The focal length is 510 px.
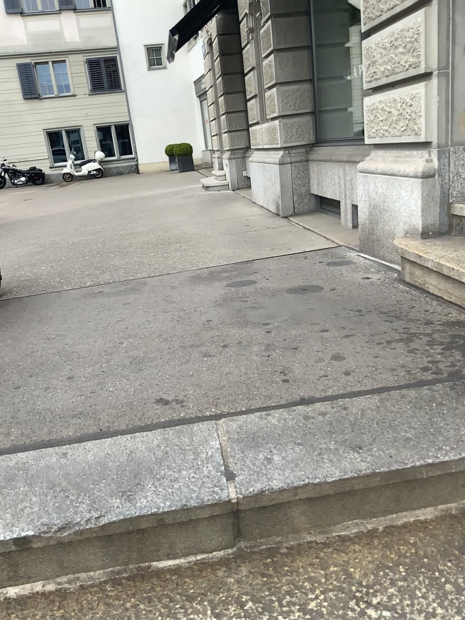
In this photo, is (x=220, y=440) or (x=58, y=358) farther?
(x=58, y=358)

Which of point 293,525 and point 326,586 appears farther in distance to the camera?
point 293,525

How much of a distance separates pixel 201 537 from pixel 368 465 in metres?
0.42

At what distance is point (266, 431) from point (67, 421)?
61cm

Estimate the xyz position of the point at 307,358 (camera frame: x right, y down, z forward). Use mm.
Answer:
(270, 195, 1820)

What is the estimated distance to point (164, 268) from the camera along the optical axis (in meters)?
3.88

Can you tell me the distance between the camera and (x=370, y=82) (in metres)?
3.08

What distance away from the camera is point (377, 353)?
1785 millimetres

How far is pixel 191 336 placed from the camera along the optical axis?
2.22 meters

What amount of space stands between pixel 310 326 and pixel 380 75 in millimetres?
1673

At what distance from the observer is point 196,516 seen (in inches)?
45.5

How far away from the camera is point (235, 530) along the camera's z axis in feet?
3.97

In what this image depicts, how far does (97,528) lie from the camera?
3.72 feet

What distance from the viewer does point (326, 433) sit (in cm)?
132

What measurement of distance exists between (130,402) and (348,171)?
3161 mm

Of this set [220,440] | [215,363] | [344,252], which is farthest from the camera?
[344,252]

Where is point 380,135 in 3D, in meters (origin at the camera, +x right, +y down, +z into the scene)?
(0.86, -0.97, 2.99)

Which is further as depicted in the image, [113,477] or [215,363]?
[215,363]

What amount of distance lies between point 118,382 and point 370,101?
2327mm

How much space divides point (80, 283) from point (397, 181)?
2.30m

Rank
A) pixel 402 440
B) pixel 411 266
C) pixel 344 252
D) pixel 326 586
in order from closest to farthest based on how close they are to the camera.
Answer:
pixel 326 586 → pixel 402 440 → pixel 411 266 → pixel 344 252

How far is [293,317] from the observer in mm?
2307

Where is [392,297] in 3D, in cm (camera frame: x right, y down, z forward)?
(75, -2, 241)
